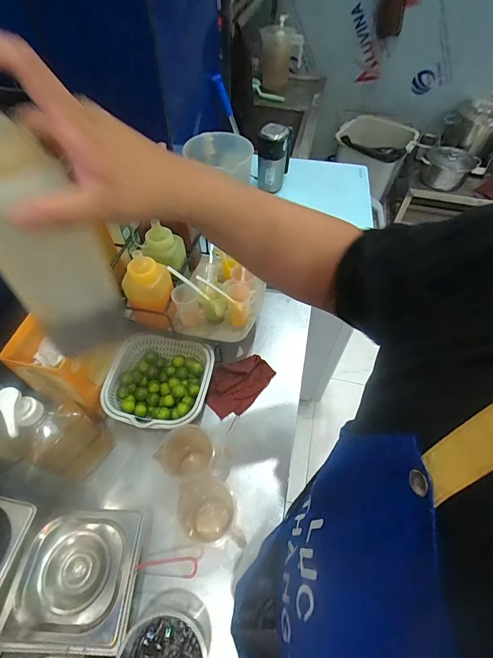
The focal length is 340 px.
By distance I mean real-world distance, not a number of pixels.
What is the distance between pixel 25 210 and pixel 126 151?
86mm

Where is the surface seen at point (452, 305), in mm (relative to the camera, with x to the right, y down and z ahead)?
(176, -20, 287)

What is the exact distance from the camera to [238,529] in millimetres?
602

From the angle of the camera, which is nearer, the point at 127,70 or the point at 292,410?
the point at 292,410

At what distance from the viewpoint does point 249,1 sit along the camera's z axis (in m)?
1.389

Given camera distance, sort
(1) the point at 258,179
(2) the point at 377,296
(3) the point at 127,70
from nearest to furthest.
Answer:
(2) the point at 377,296 → (3) the point at 127,70 → (1) the point at 258,179

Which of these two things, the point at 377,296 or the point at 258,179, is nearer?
the point at 377,296

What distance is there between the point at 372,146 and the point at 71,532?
7.818 ft

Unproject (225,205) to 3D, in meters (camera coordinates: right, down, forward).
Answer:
(-0.019, -0.115, 0.314)

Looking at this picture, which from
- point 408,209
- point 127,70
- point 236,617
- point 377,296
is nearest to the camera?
point 377,296

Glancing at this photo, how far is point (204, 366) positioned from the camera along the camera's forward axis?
28.46 inches

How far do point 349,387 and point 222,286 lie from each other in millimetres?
1105

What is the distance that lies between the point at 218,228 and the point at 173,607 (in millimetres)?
592

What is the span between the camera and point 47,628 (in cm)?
45.1

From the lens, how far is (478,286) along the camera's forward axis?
10.67 inches

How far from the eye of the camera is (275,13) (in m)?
1.925

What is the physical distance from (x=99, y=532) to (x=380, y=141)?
2.375 m

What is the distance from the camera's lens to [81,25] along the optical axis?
0.831 m

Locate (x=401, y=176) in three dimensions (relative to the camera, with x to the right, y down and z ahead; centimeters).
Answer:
(98.6, -96.8, 213.6)

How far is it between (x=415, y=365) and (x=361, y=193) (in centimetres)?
106.1

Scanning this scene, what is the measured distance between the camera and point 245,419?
2.386ft

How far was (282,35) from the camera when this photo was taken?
69.69 inches
